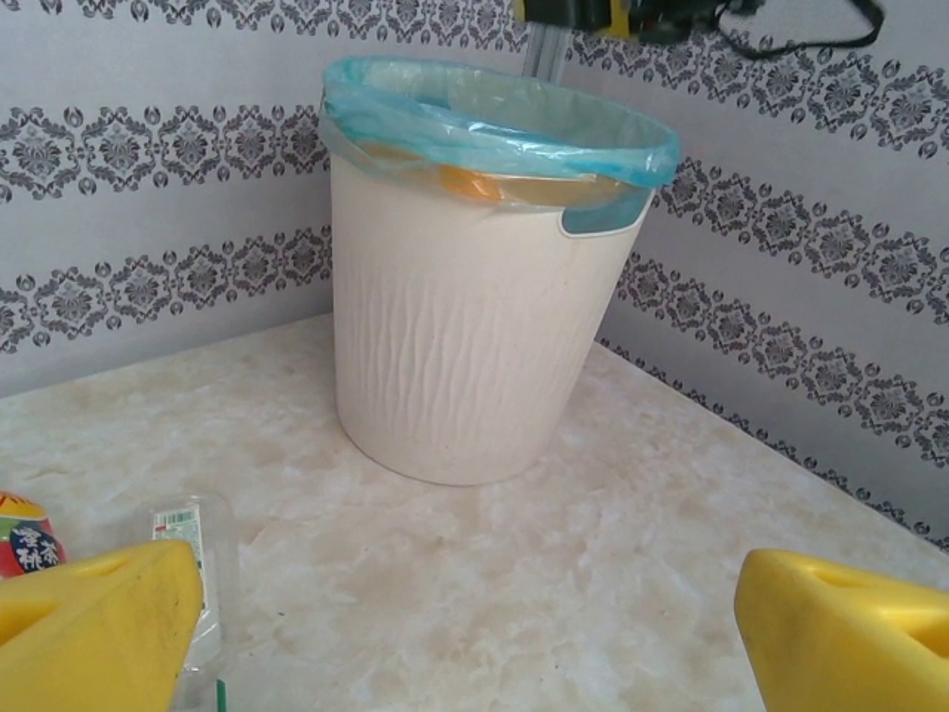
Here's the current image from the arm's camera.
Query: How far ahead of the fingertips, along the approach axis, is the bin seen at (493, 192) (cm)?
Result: 28.0
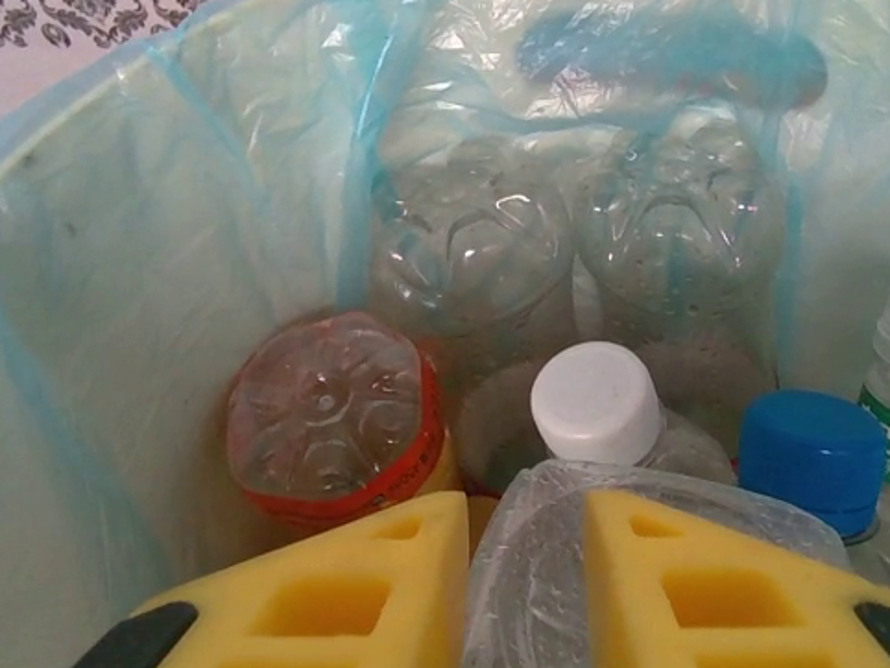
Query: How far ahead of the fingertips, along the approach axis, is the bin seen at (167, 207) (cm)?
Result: 8.8
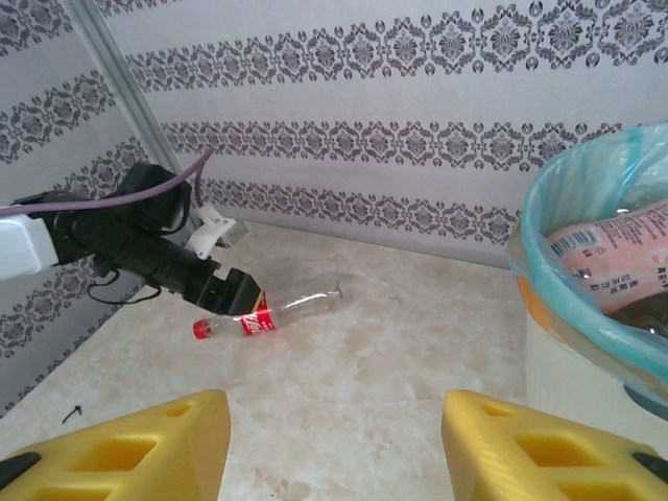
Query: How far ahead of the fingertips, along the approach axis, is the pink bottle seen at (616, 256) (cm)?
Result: 18.6
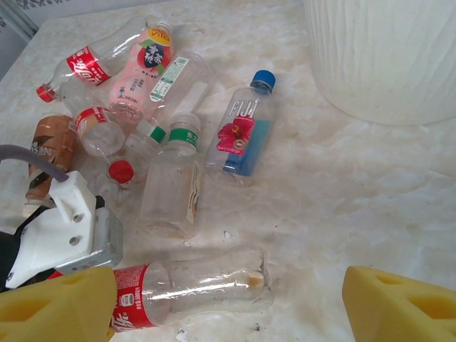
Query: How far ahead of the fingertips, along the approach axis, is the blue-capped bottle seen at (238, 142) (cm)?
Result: 22.7
